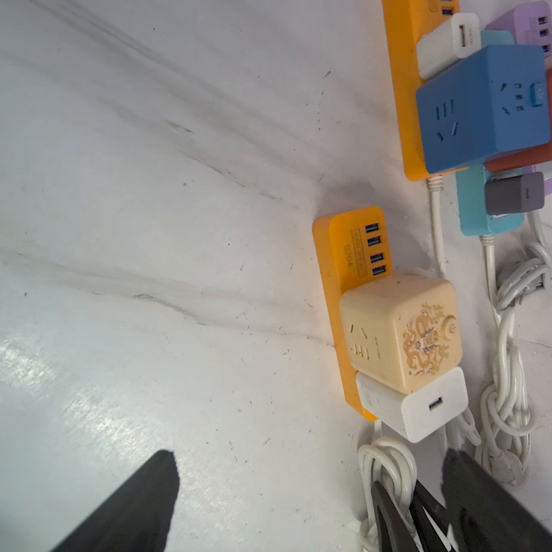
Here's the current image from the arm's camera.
The white charger located at (452, 41) has a width of 2.7 cm.
The vector from the white charger located at (452, 41) to the blue cube plug located at (484, 117) has a length of 5.6 cm.
